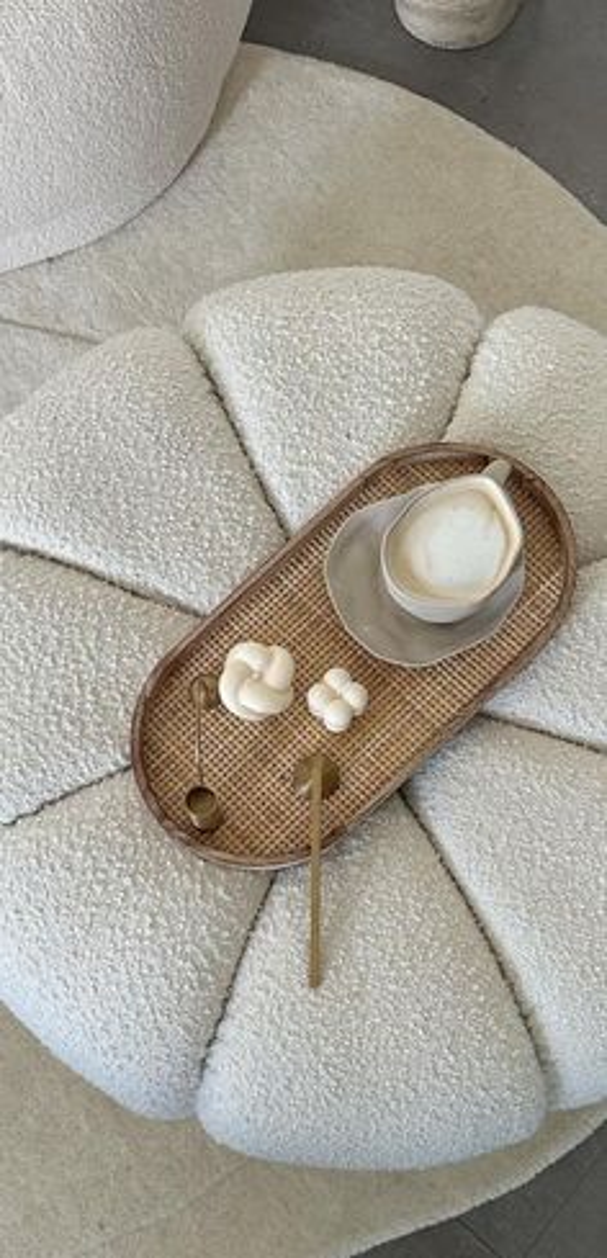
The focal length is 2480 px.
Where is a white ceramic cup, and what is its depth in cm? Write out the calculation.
Location: (474, 587)
Endpoints: (407, 610), (510, 466)
Span in pixels = √((510 - 407)² + (610 - 466)²) = 177 px
Physical span ≈ 13.3 cm
Distance = focal length × physical span / span in pixels = 2480 × 13.3 / 177 = 186.4 cm
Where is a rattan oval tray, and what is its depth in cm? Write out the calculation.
Location: (317, 649)
Endpoints: (158, 819), (554, 495)
Span in pixels = √((554 - 158)² + (819 - 495)²) = 512 px
Physical span ≈ 38.6 cm
Distance = focal length × physical span / span in pixels = 2480 × 38.6 / 512 = 187.0 cm
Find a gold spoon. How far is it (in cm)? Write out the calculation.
Location: (315, 791)
Endpoints: (315, 986), (317, 752)
Span in pixels = √((317 - 315)² + (986 - 752)²) = 234 px
Physical span ≈ 17.2 cm
Distance = focal length × physical span / span in pixels = 2480 × 17.2 / 234 = 182.3 cm
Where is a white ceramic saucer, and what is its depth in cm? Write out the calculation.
Location: (384, 610)
Endpoints: (330, 551), (477, 644)
Span in pixels = √((477 - 330)² + (644 - 551)²) = 174 px
Physical span ≈ 13.2 cm
Distance = focal length × physical span / span in pixels = 2480 × 13.2 / 174 = 188.1 cm
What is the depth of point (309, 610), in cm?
189.9
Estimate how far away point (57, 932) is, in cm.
183.8
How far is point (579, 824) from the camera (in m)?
1.86
